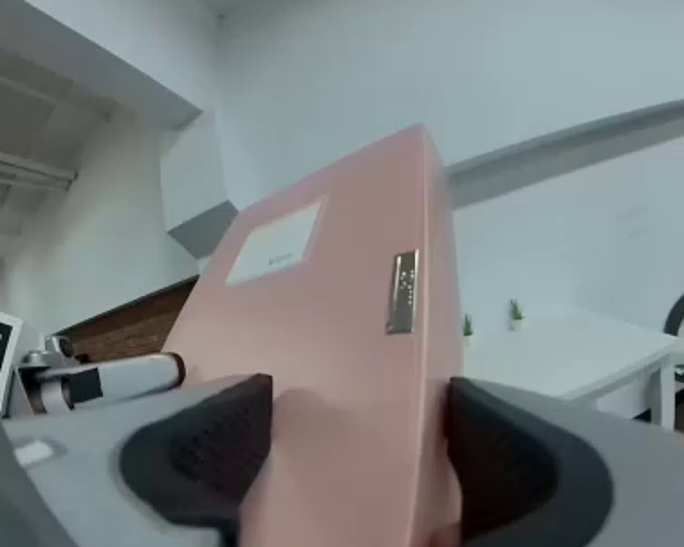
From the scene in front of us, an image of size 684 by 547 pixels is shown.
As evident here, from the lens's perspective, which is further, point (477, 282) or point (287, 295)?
point (477, 282)

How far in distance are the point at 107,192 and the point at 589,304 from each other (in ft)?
10.489

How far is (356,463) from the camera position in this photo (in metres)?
0.076

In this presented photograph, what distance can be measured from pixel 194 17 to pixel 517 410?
2205 millimetres

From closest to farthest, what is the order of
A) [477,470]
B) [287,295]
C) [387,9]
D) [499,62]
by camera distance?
[477,470]
[287,295]
[499,62]
[387,9]

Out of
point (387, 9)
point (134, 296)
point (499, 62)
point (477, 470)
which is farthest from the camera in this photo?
point (134, 296)

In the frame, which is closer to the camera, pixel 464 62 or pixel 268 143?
pixel 464 62

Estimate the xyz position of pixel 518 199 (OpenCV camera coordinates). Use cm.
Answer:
(79.3, -31.9, 105.1)

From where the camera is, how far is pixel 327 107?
114.5 centimetres

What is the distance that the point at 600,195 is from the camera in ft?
3.020

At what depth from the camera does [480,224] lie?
110.8 cm

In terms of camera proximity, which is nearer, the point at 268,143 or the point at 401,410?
the point at 401,410

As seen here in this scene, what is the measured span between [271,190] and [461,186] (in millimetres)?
888

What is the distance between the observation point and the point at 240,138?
4.236 ft

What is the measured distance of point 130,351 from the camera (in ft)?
6.131

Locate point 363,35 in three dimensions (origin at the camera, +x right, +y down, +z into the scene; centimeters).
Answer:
(9.8, -121.4, 108.8)

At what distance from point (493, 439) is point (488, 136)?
1193 mm

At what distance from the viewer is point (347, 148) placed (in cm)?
111.9

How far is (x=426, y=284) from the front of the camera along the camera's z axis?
10.1 cm

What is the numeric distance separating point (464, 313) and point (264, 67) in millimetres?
1666

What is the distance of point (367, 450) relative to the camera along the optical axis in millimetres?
77

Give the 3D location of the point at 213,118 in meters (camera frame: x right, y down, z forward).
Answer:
(-0.636, -0.741, 1.137)
